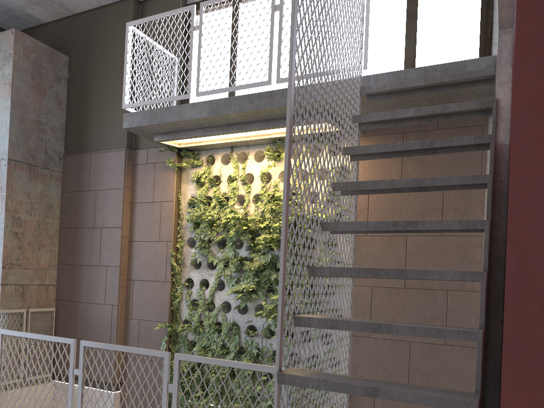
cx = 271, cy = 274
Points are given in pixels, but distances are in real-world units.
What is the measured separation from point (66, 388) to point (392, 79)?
353 centimetres

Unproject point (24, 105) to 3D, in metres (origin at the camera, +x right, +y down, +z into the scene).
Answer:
(-3.18, -2.16, 5.97)

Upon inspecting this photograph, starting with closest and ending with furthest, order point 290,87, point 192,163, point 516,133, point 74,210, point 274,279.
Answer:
point 516,133
point 290,87
point 274,279
point 192,163
point 74,210

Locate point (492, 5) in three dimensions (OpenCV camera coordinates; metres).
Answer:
(2.06, -2.51, 4.35)

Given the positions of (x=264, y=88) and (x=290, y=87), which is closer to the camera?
(x=290, y=87)

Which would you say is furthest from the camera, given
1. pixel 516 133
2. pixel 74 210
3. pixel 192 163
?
pixel 74 210

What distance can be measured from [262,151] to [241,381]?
269 centimetres

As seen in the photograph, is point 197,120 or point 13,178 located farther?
point 13,178

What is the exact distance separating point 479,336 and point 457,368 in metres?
2.19

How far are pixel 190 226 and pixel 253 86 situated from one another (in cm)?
206

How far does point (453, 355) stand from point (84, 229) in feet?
15.9

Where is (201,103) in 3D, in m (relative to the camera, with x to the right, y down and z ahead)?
(-0.69, -1.68, 4.59)

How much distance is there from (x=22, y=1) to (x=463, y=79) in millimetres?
5995

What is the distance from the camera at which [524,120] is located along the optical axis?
1329 mm

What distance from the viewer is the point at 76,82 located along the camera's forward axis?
6462 mm

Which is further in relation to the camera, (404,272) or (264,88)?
(264,88)

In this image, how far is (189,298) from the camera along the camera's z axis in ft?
19.0

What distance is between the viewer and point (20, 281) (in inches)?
237

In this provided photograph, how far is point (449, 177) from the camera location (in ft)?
9.29

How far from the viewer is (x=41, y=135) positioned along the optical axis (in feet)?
20.4

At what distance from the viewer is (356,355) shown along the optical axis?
4.64 metres

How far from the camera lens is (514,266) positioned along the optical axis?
133 cm

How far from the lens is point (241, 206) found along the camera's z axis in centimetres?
564
